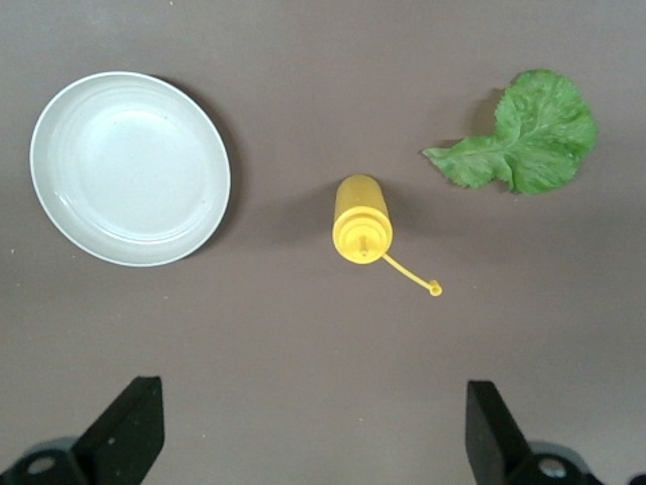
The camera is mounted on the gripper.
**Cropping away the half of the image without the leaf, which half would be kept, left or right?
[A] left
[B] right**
[B] right

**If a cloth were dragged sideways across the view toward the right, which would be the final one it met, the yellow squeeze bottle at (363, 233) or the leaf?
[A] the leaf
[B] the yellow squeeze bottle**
[A] the leaf

